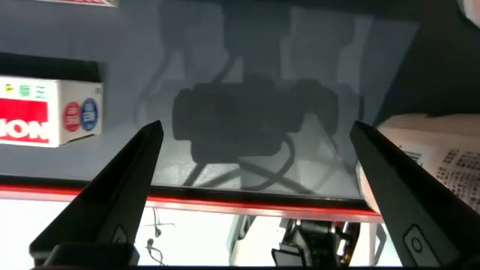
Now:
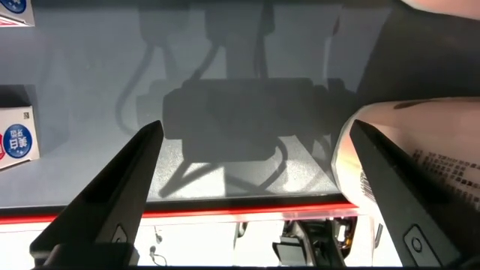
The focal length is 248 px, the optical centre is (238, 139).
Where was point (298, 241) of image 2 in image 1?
[297, 251]
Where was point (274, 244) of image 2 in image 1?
[273, 250]
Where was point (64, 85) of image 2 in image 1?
[134, 67]
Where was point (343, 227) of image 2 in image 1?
[343, 241]
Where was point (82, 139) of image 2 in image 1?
[143, 120]
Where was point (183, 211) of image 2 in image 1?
[229, 202]
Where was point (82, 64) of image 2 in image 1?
[155, 48]
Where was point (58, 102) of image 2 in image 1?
[126, 82]
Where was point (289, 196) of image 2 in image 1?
[332, 199]
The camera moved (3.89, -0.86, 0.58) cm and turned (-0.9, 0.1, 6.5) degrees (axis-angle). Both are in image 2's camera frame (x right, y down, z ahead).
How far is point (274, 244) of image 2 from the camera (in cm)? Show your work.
Same point in image 1: (273, 250)
Lens distortion: small
With the camera's turn undone = (273, 250) rotated by (0.9, -0.1, -6.5) degrees = (284, 241)
Disparity in x = 284 - 274 = 10 px
Pixels from centre = 284 - 238 = 46 px
Depth = (focal length * move right - pixels from centre * move ahead) / disparity = (248 * 3.89 - 46 * 0.58) / 10 = (964.72 - 26.68) / 10 = 938.04 / 10 = 93.8 cm
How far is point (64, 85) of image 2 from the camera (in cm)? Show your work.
Same point in image 1: (134, 67)
Lens distortion: small
With the camera's turn undone = (134, 67) rotated by (0.9, -0.1, -6.5) degrees = (125, 75)
Disparity in x = 125 - 64 = 61 px
Pixels from centre = 125 - 238 = -113 px
Depth = (focal length * move right - pixels from centre * move ahead) / disparity = (248 * 3.89 - (-113) * 0.58) / 61 = (964.72 - (-65.54)) / 61 = 1030.26 / 61 = 16.9 cm
